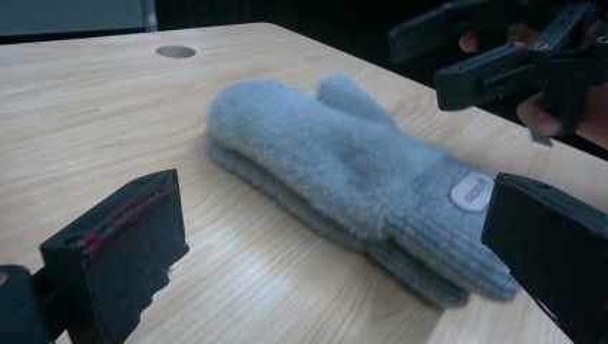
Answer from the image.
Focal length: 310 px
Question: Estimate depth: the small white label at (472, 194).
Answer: About 16.3 centimetres.

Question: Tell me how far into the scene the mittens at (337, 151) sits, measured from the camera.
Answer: About 18.4 centimetres.

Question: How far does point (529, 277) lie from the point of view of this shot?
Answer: About 7.6 centimetres.

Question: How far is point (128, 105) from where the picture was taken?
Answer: About 29.2 centimetres.

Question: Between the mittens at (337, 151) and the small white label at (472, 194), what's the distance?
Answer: About 7.6 centimetres.

